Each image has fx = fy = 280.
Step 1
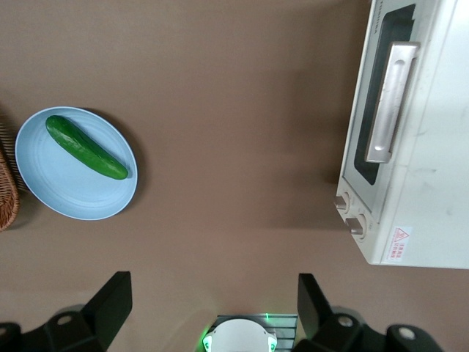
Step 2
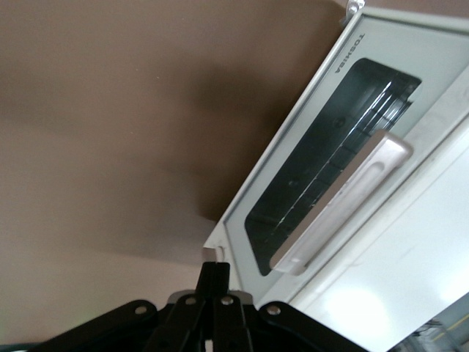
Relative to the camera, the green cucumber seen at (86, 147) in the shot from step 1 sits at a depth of 49.5 centimeters.
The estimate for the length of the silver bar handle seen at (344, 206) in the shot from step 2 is 13.3 centimeters.
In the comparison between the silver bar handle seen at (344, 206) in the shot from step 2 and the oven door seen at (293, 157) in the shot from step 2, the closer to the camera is the silver bar handle.
